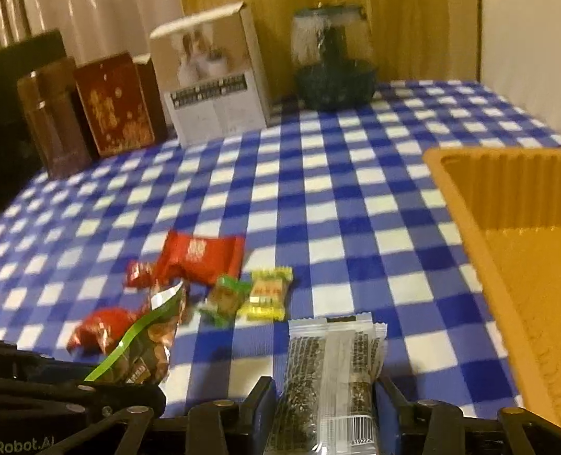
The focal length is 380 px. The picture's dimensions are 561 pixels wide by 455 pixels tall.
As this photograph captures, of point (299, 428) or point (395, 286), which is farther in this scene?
point (395, 286)

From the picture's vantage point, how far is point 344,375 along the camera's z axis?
0.132 meters

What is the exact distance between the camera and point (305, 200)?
0.376 metres

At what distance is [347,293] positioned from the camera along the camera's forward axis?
0.264 metres

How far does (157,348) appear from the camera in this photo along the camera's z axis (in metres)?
0.181

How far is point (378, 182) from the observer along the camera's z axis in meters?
0.379

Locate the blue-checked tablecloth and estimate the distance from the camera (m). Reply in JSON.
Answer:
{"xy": [326, 182], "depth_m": 0.397}

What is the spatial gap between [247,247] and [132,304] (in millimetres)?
108

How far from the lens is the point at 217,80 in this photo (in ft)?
1.671

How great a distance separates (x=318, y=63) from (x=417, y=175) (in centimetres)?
24.8

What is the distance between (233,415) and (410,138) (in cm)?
43.2

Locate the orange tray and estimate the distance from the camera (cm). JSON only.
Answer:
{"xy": [483, 245], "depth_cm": 18.5}

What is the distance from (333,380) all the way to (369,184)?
0.902 ft

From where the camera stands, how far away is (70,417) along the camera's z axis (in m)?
0.098

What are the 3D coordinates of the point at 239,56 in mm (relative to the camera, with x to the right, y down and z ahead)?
(-58, -230, 491)

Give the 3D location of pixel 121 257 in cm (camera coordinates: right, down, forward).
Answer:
(-15.7, 2.5, 36.5)

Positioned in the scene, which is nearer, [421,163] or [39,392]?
[39,392]

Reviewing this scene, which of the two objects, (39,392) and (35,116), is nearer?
(39,392)

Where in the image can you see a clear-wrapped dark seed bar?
(328, 391)

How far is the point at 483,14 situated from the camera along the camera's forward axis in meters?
0.557
